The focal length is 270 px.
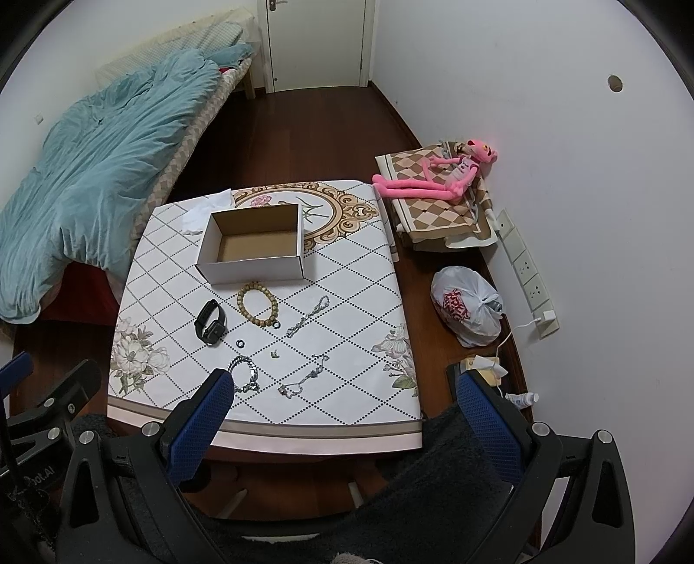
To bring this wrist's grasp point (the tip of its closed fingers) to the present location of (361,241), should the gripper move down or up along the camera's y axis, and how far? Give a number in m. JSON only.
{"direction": "up", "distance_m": 0.141}

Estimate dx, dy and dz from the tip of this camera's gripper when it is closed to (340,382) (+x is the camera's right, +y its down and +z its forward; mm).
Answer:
(-8, 94, 257)

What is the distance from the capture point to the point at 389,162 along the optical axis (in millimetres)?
986

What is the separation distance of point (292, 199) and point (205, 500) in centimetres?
94.3

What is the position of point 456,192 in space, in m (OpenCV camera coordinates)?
(0.360, -0.334, 0.771)

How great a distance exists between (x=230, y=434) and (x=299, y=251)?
0.992 ft

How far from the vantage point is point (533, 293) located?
68.4 centimetres

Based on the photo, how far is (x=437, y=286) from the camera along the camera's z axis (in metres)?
0.872

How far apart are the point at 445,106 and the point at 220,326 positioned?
4.152 ft

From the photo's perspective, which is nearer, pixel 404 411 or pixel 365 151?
pixel 404 411

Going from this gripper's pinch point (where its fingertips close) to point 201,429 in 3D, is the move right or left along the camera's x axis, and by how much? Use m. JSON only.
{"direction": "left", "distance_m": 0.053}

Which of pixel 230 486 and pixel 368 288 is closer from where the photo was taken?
pixel 368 288

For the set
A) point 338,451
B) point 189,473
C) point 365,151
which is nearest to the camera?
point 189,473

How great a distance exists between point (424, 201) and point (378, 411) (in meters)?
0.764

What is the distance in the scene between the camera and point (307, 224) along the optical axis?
1.718 feet

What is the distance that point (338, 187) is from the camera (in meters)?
0.577

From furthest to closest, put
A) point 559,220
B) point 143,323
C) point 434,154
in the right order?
1. point 434,154
2. point 559,220
3. point 143,323

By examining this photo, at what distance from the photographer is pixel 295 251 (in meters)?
0.488

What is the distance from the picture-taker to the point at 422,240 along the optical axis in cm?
83.2

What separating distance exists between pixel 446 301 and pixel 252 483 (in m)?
0.840

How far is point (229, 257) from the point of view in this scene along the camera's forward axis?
47.9 cm

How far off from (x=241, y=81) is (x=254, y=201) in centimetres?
206.4

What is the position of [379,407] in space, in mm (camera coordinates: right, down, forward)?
(51, 166, 371)

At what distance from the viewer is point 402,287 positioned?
0.976m

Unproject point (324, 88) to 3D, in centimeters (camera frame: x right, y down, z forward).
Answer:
(-18.9, -187.5, 189.4)

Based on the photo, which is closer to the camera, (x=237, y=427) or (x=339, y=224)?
(x=237, y=427)

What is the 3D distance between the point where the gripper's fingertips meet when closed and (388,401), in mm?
282
